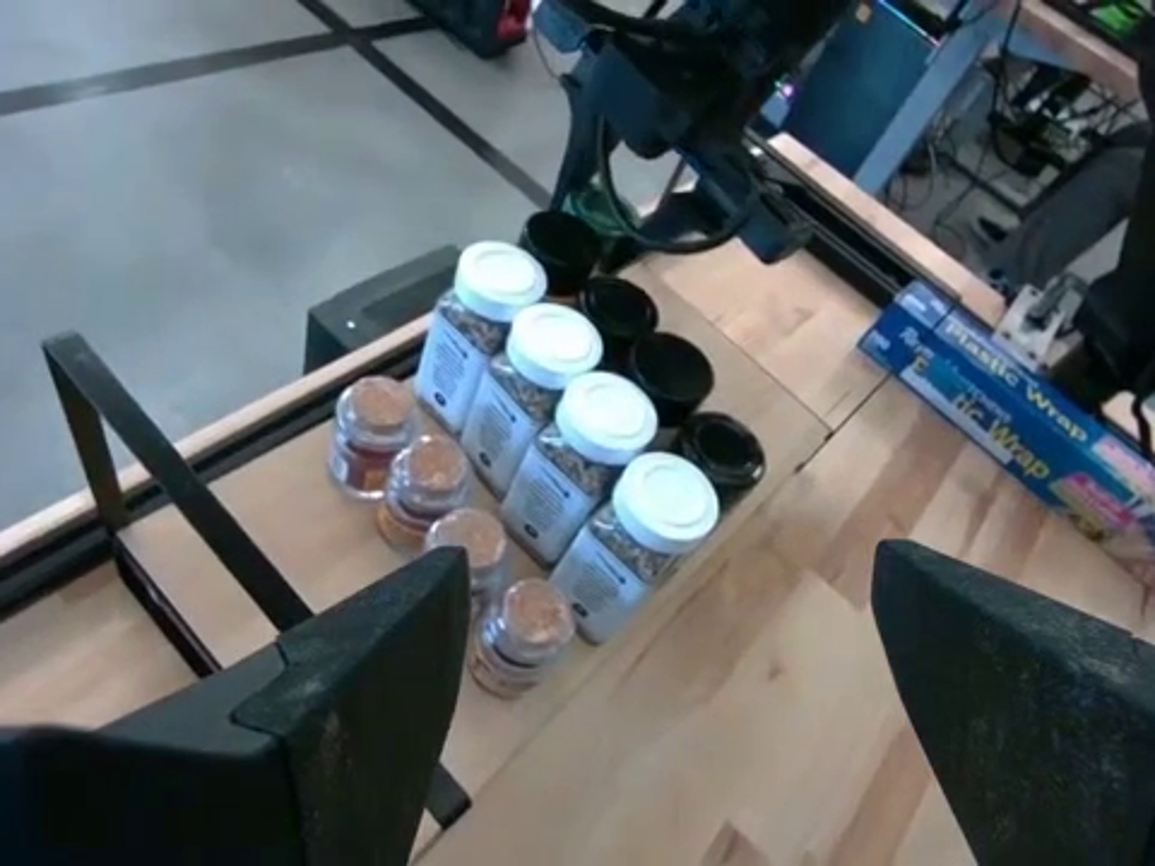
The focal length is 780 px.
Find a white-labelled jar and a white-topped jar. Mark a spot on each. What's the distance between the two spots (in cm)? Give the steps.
White-labelled jar: pixel (660, 515), depth ≈ 33.0 cm
White-topped jar: pixel (499, 275), depth ≈ 38.4 cm
Offset in the image plane ≈ 13.5 cm
Depth offset = 38.4 - 33.0 = 5.4 cm
Straight-line distance = √(offset in the image plane² + depth offset²) = √(13.5² + 5.4²) = 14.5 cm
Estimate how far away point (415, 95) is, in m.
2.236
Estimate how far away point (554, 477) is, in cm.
37.1
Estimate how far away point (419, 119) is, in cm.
217.4
